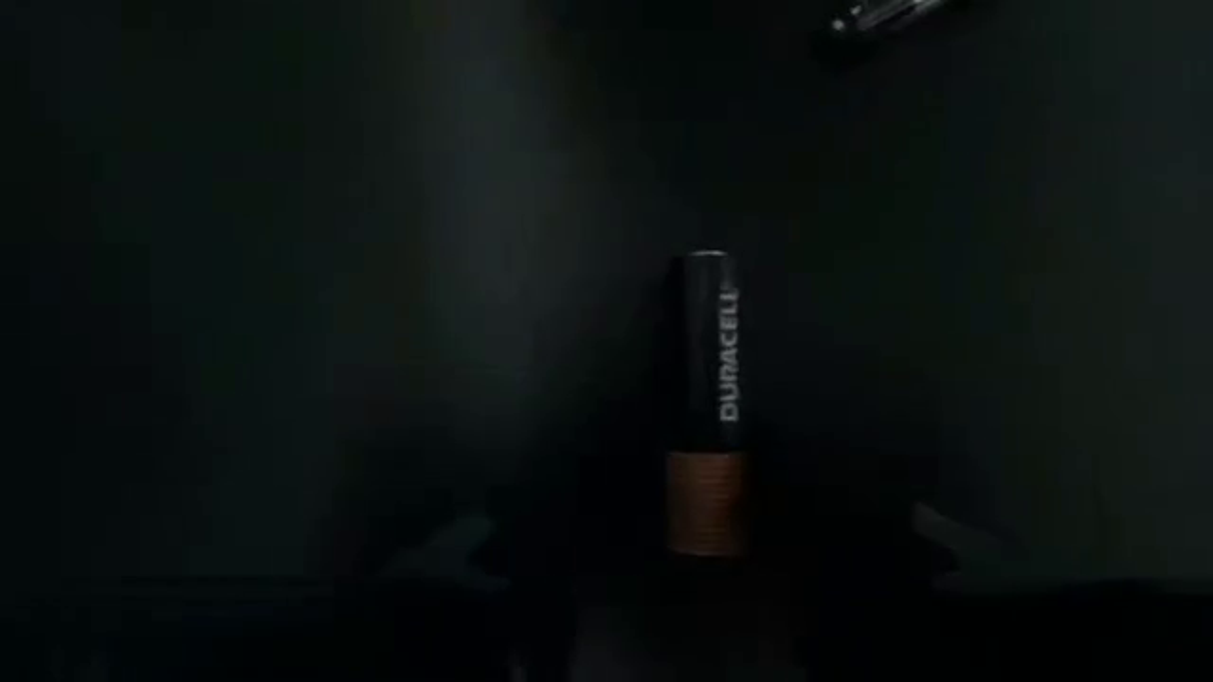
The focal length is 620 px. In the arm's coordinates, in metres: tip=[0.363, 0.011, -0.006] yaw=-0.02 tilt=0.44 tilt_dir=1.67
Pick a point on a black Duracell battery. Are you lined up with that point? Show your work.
Black Duracell battery: pixel (706, 461)
Where the gripper would land: (671, 448)
Error right in the image ≈ 0.004 m
Error up in the image ≈ -0.001 m
Image right, in the arm's axes = (cos(yaw), sin(yaw)) = (cos(-0.02), sin(-0.02)) = (1.000, -0.020)
Image up, in the arm's axes = (-sin(yaw), cos(yaw)) = (0.020, 1.000)
Move = error right × image right + error up × image up = 0.004 × (1.000, -0.020) + (-0.001) × (0.020, 1.000) = (0.004, -0.001) m
Target = tip + move = (0.363, 0.011) + (0.004, -0.001) = (0.367, 0.010) m
Length of the move = √(0.004² + (-0.001)²) = 0.004 m
Lined up (within 0.02 m)? 0.004 < 0.02, so yes
